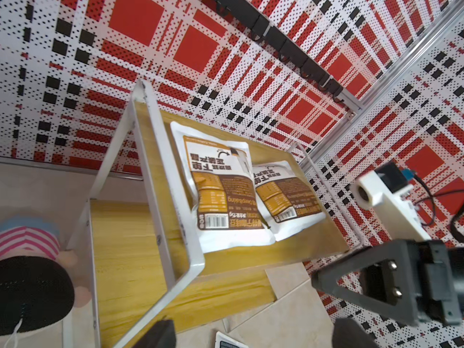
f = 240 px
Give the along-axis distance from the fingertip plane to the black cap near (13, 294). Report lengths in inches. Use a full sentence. The remaining forward travel before the fingers are even with the black cap near (13, 294) is 5.7 in.
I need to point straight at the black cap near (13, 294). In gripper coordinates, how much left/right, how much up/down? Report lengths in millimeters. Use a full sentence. In the tool frame, pointing the fingers straight at the black cap near (13, 294) calls for a shift of 287 mm to the left and 143 mm down.
